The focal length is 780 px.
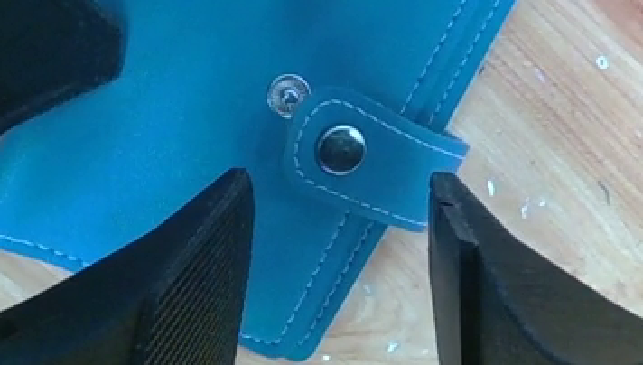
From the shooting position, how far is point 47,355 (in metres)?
0.064

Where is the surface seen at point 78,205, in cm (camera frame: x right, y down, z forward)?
(-5.0, 0.4, 16.5)

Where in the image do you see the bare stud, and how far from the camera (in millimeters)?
(286,89), 160 millimeters

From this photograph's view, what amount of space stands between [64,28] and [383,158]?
0.221 ft

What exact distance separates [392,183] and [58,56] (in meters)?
0.071

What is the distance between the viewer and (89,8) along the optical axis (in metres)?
0.139

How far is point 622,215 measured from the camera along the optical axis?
0.194m

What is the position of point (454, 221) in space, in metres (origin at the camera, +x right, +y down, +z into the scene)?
(0.019, 0.005, 0.113)

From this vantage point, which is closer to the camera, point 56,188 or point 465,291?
point 465,291

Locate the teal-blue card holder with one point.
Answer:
[244, 4]

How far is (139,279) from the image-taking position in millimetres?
94

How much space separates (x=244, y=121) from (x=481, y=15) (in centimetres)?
5.5

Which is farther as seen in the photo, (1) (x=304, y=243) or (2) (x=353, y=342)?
(2) (x=353, y=342)

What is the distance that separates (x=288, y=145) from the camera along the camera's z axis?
161 mm

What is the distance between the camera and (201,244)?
106mm

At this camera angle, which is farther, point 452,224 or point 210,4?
point 210,4

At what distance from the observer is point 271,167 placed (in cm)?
16.5

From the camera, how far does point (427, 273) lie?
190 millimetres
